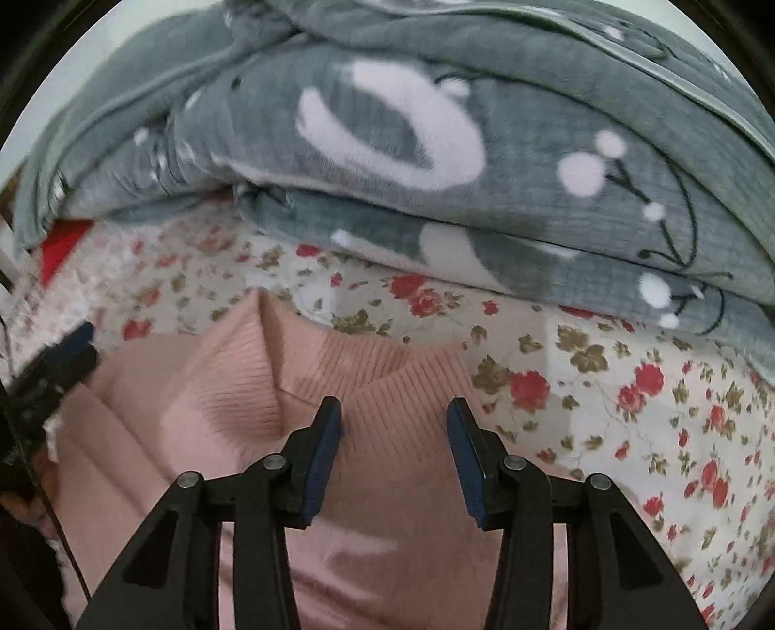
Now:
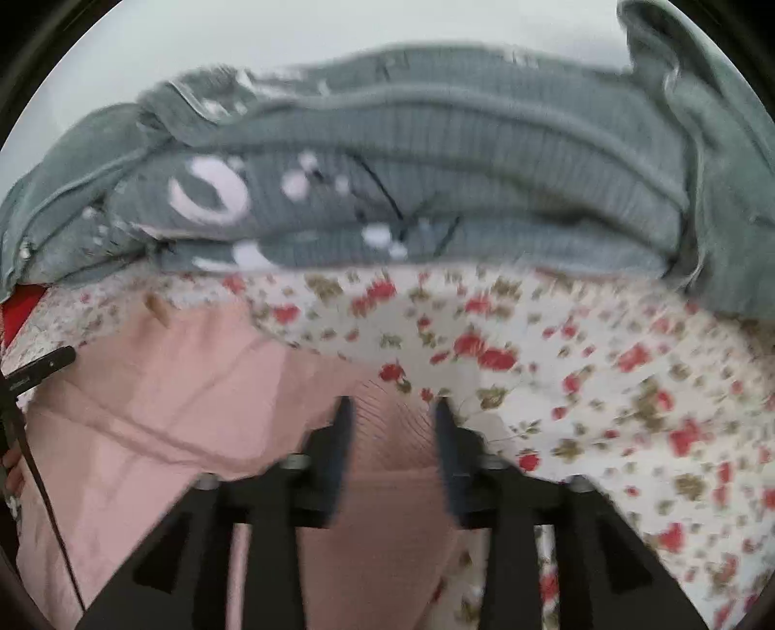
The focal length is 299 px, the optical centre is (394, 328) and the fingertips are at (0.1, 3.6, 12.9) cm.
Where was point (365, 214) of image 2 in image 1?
[651, 257]
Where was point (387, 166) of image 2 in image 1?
[707, 213]
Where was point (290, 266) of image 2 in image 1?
[526, 295]
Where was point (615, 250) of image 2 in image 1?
out of view
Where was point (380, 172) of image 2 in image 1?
[699, 217]
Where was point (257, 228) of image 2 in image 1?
[484, 214]
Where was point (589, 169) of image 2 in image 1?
out of view
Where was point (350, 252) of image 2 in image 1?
[619, 304]
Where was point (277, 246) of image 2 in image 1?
[508, 253]
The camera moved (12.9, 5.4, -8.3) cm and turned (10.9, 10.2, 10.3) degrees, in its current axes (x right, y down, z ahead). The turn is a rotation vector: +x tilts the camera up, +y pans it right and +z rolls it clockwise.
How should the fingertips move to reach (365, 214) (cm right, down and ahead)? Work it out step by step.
Same point in image 1: (651, 257)
Lens distortion: too large to triangulate
Estimated depth ≈ 21.9 cm
Right of the camera ≈ -2.2 cm
Down from the camera ≈ -8.8 cm
Offset = (right, down, depth) − fingertips = (-2.2, -8.8, 21.9) − (0.1, 3.6, 12.9) = (-2.3, -12.4, 9.0) cm
Would the fingertips close on that exact spot? no
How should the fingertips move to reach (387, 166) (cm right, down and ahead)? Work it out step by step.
Same point in image 1: (707, 213)
Lens distortion: too large to triangulate
Estimated depth ≈ 19.4 cm
Right of the camera ≈ -0.5 cm
Down from the camera ≈ -11.7 cm
Offset = (right, down, depth) − fingertips = (-0.5, -11.7, 19.4) − (0.1, 3.6, 12.9) = (-0.6, -15.3, 6.5) cm
Would the fingertips close on that exact spot? no
